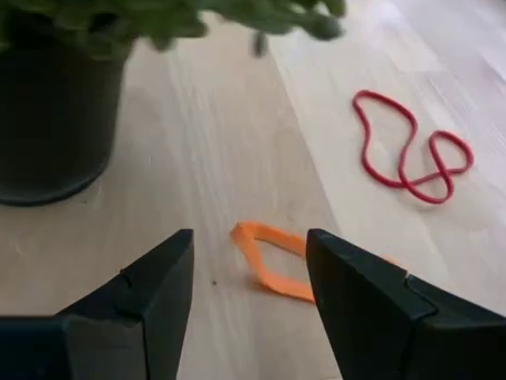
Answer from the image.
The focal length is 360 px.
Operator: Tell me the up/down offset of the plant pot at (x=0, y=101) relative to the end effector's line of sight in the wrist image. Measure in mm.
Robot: up by 42
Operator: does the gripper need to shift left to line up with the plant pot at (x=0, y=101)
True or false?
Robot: true
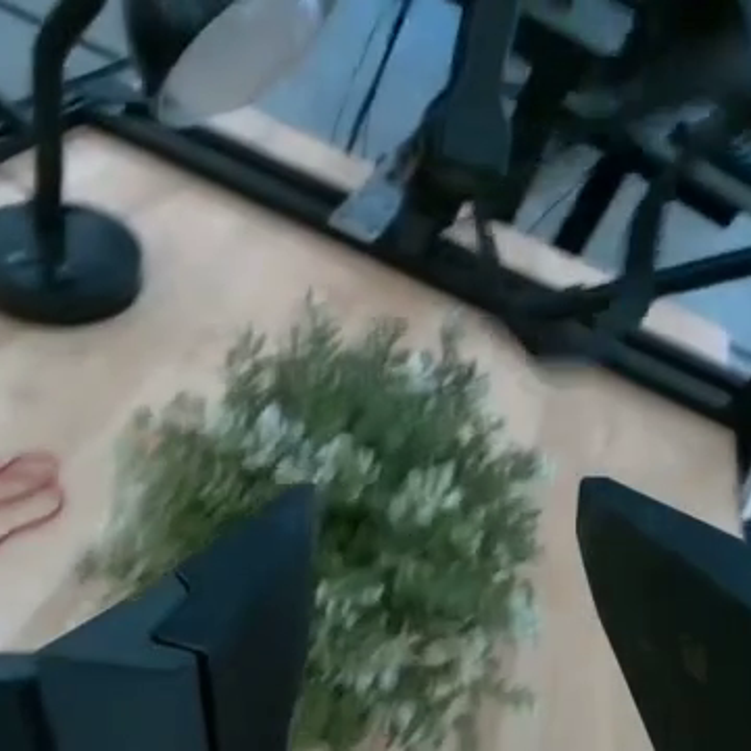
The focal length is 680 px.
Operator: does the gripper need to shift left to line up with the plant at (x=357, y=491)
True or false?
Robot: true
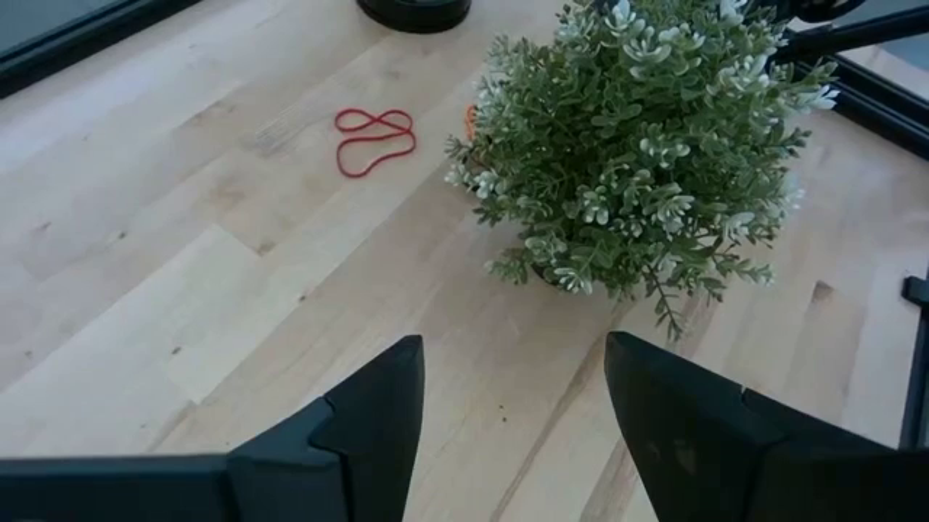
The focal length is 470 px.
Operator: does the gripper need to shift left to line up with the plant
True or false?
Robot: false
